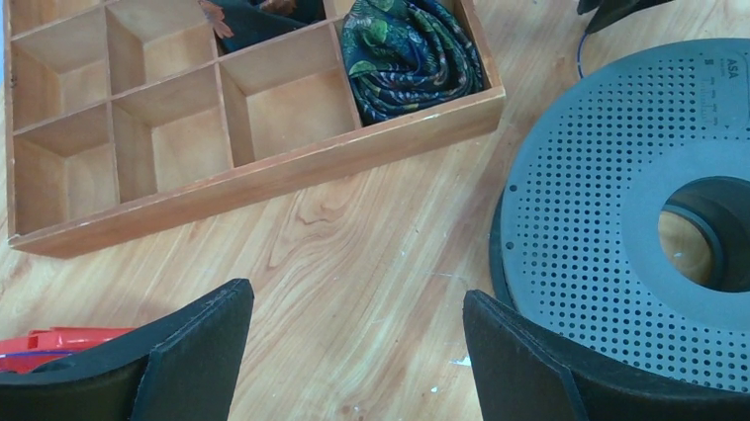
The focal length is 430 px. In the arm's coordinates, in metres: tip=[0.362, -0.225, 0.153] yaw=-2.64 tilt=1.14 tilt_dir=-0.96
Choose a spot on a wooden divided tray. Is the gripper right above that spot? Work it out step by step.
Wooden divided tray: at (168, 130)
Where the gripper would land: (407, 321)
Offset right in the image ≈ -0.188 m
Offset up in the image ≈ 0.150 m
Image right, in the arm's axes = (cos(yaw), sin(yaw)) = (cos(-2.64), sin(-2.64)) = (-0.877, -0.481)
Image up, in the arm's axes = (-sin(yaw), cos(yaw)) = (0.481, -0.877)
Move = offset right · image right + offset up · image up = -0.188 · (-0.877, -0.481) + 0.150 · (0.481, -0.877) = (0.237, -0.041) m
Target = tip + move = (0.362, -0.225) + (0.237, -0.041) = (0.599, -0.266) m
Distance to move = √(0.237² + (-0.041)²) = 0.241 m
Lined up (within 0.02 m)? 0.241 ≥ 0.02, so no
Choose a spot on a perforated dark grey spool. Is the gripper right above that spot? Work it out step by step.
Perforated dark grey spool: at (658, 126)
Where the gripper would land: (407, 321)
Offset right in the image ≈ 0.134 m
Offset up in the image ≈ 0.091 m
Image right, in the arm's axes = (cos(yaw), sin(yaw)) = (cos(-2.64), sin(-2.64)) = (-0.877, -0.481)
Image up, in the arm's axes = (-sin(yaw), cos(yaw)) = (0.481, -0.877)
Move = offset right · image right + offset up · image up = 0.134 · (-0.877, -0.481) + 0.091 · (0.481, -0.877) = (-0.074, -0.144) m
Target = tip + move = (0.362, -0.225) + (-0.074, -0.144) = (0.288, -0.369) m
Distance to move = √((-0.074)² + (-0.144)²) = 0.162 m
Lined up (within 0.02 m)? 0.162 ≥ 0.02, so no
